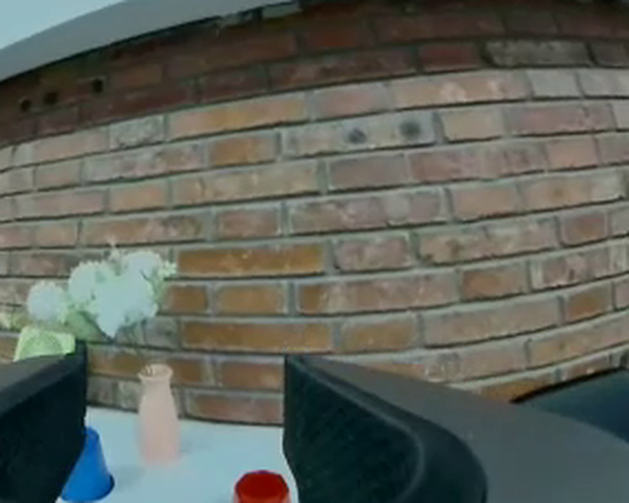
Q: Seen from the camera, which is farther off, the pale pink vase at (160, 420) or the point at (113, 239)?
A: Farther: the point at (113, 239)
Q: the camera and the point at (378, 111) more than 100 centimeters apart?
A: No.
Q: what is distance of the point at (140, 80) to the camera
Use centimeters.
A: Around 49 centimeters.
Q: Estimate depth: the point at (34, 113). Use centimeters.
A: It's roughly 47 centimeters from the lens.
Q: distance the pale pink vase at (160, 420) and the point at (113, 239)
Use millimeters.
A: Best guess: 302 millimeters.
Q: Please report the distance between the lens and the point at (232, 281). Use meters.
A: Looks like 0.50 meters.
